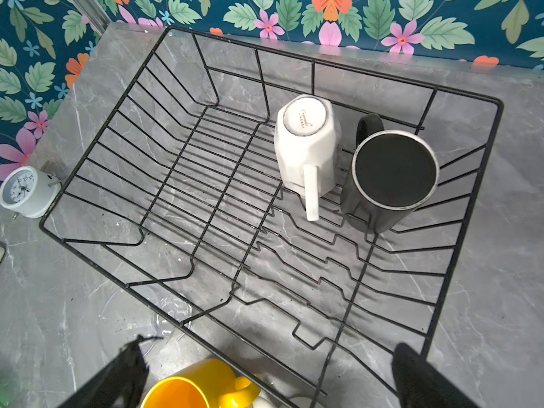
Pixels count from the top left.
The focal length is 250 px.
From the camera's view, which side of the white mug at (x=307, y=133) faces away from the white clock, left or right, so a sideways reach there won't hit the white clock?
Answer:
right
After mirroring the image horizontally, which of the two has the smaller x coordinate, the black mug at (x=393, y=173) or the white clock?
Answer:
the black mug
If two balls were rolled at equal speed straight from the camera, one to the black mug at (x=393, y=173) and one to the white clock, which object would be hit first, the black mug at (x=393, y=173) or the white clock?
Answer:
the black mug
From the camera's own point of view, is the black mug at (x=393, y=173) toward its right or left?
Answer:
right
